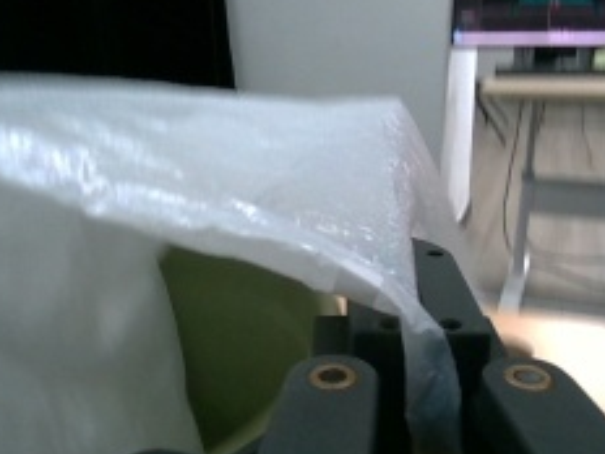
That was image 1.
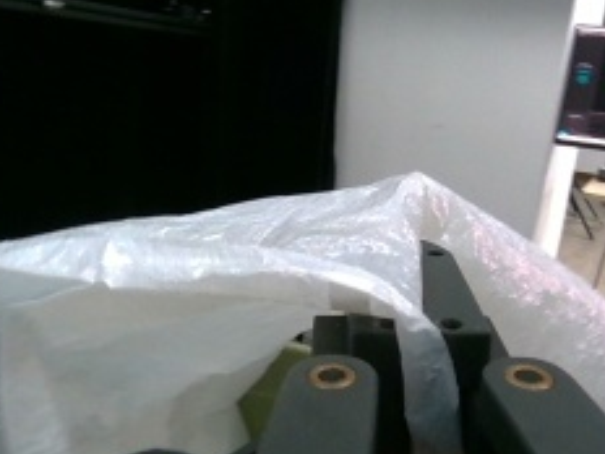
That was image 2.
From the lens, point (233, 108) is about 1.7 meters away.
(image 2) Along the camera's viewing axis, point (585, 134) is 1.7 meters out.
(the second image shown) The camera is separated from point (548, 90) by 1.7 meters.
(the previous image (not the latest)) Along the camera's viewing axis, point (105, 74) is 1.6 meters out.
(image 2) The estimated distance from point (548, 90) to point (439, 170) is 0.4 meters.
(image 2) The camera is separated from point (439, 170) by 1.9 meters.
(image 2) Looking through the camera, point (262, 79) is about 1.6 meters away.
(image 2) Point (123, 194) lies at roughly 1.5 meters from the camera.
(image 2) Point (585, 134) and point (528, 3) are 0.4 meters apart.
